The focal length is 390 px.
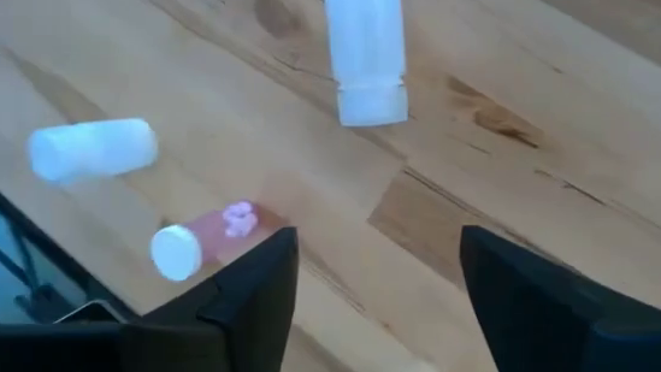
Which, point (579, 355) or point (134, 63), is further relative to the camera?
point (134, 63)

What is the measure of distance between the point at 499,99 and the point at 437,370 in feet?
0.503

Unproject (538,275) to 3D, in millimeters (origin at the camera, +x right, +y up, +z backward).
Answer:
(40, -17, -73)

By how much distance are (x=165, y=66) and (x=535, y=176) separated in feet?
0.720

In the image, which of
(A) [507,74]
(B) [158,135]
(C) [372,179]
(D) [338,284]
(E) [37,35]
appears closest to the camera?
(A) [507,74]

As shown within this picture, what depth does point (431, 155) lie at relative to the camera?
194 millimetres

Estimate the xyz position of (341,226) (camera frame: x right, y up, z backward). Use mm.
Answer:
(7, -23, -223)

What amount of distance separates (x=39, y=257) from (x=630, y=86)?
424mm

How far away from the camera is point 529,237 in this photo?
18.5cm

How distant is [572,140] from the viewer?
0.168 m

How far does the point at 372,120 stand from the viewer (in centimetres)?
17.1

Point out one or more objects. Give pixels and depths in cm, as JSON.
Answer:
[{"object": "pink bottle", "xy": [202, 241], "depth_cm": 19.6}]

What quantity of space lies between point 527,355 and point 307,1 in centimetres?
18.5

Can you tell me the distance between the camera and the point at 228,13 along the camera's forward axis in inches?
8.58

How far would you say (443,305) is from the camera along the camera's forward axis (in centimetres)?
21.1

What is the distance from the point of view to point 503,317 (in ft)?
0.269

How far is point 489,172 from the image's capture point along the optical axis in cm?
18.5

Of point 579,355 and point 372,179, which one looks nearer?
point 579,355
